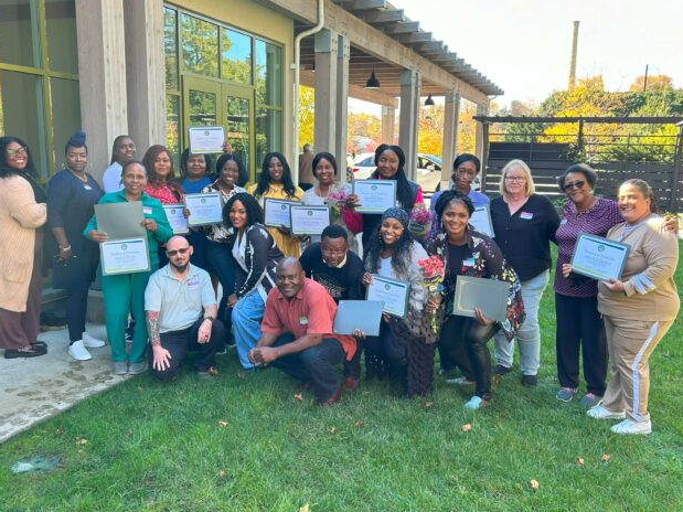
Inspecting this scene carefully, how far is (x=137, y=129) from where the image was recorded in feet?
20.5

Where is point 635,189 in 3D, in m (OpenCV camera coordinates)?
(1.88, -0.43, 3.93)

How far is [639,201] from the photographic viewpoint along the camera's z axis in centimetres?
392

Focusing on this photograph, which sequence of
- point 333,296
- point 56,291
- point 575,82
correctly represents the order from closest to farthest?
point 333,296, point 56,291, point 575,82

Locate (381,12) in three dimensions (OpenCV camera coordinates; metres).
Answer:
(0.75, -4.60, 11.67)

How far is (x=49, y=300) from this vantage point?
19.5ft

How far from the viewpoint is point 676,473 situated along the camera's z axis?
3.60 meters

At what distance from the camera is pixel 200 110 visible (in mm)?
8285

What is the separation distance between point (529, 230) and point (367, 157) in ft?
66.2

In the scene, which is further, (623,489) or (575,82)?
(575,82)

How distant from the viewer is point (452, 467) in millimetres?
3620

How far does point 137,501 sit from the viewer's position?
320cm

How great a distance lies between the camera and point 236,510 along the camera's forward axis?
3.14 meters

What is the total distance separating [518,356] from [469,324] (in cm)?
132

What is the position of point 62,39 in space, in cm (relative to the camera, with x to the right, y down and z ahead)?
(-274, -213, 607)

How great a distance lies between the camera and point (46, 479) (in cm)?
340

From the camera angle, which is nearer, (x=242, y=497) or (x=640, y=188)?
(x=242, y=497)

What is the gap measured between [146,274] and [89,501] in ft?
7.36

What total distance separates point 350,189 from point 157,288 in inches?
75.0

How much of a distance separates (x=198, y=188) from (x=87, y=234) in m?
1.17

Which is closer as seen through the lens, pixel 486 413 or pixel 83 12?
pixel 486 413

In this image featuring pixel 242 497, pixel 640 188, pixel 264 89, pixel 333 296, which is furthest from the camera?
pixel 264 89

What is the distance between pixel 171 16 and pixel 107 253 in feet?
13.1
